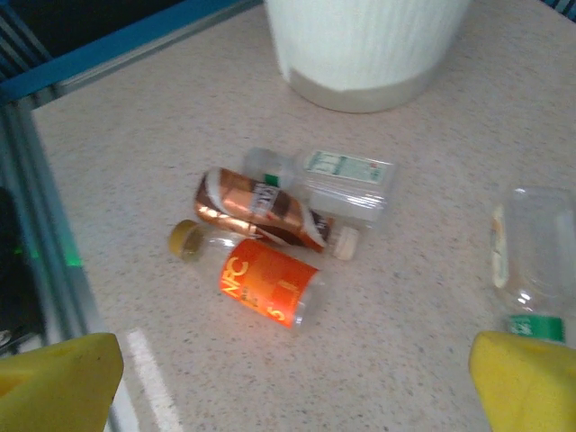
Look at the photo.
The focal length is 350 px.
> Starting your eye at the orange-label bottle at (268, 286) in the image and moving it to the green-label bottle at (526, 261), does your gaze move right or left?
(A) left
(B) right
B
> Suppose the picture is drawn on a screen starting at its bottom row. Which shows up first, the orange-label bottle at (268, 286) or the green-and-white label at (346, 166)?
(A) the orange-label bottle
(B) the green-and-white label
A
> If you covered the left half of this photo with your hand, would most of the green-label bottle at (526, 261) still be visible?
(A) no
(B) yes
B
